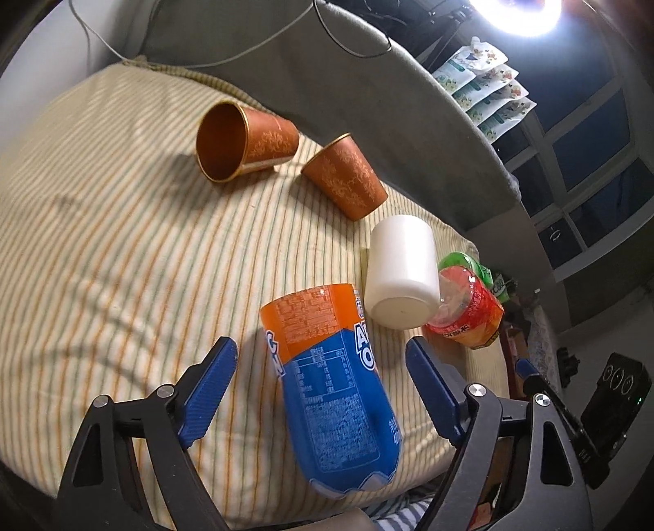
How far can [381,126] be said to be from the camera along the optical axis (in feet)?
1.22

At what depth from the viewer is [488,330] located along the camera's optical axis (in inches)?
9.96

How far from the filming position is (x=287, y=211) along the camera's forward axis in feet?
0.79

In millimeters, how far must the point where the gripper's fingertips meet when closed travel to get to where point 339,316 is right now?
14

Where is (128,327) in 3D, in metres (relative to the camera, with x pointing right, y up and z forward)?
(-0.117, -0.033, 0.115)

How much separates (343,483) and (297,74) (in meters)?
0.45

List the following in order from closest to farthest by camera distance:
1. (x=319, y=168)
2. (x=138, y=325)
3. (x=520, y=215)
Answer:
(x=138, y=325), (x=319, y=168), (x=520, y=215)

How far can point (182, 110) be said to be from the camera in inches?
8.36

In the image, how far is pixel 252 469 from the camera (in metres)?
0.12

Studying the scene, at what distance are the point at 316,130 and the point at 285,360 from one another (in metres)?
0.38

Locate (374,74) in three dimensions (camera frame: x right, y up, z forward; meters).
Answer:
(0.079, 0.301, 0.289)

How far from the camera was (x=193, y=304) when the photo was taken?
5.87 inches

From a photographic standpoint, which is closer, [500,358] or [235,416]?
[235,416]

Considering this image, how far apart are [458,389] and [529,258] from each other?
0.89 m

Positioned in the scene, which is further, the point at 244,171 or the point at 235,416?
the point at 244,171

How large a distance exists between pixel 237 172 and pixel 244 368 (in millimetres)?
147

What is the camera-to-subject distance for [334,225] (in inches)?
10.63

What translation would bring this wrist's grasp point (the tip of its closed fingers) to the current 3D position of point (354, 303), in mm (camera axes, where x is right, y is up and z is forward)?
(18, 17, 12)

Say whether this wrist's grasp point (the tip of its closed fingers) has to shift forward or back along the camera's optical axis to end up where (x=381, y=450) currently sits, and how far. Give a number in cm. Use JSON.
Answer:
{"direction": "back", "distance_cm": 2.7}

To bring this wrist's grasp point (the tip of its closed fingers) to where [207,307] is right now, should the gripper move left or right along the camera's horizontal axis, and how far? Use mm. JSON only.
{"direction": "left", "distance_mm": 76}

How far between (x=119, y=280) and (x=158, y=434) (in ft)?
0.39

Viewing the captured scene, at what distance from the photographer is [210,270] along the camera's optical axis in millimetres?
167

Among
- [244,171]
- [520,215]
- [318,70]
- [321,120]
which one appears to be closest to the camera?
[244,171]

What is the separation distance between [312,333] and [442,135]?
0.43 meters

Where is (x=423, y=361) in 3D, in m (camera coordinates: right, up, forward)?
(0.041, -0.037, 0.092)

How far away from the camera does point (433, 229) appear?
43.3cm
